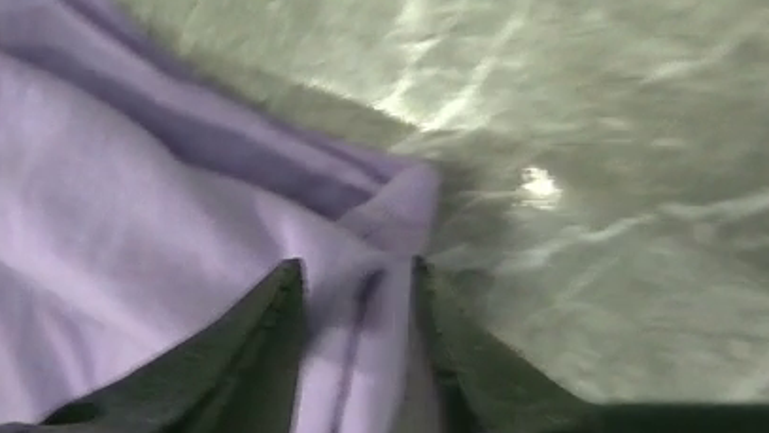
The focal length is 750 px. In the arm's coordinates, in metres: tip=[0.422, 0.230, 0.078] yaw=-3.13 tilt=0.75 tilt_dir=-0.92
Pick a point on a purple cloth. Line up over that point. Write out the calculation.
Purple cloth: pixel (53, 205)
Spot straight below the gripper: (475, 198)
Error right in the picture ≈ -0.111 m
Error up in the picture ≈ -0.007 m
Picture right, in the arm's axes = (cos(yaw), sin(yaw)) = (cos(-3.13), sin(-3.13)) = (-1.000, -0.012)
Picture up, in the arm's axes = (-sin(yaw), cos(yaw)) = (0.012, -1.000)
Move = error right × picture right + error up × picture up = -0.111 × (-1.000, -0.012) + (-0.007) × (0.012, -1.000) = (0.111, 0.008) m
Target = tip + move = (0.422, 0.230) + (0.111, 0.008) = (0.533, 0.238) m
Distance to move = √(0.111² + 0.008²) = 0.111 m
Lined up already (within 0.02 m)? 0.111 ≥ 0.02, so no
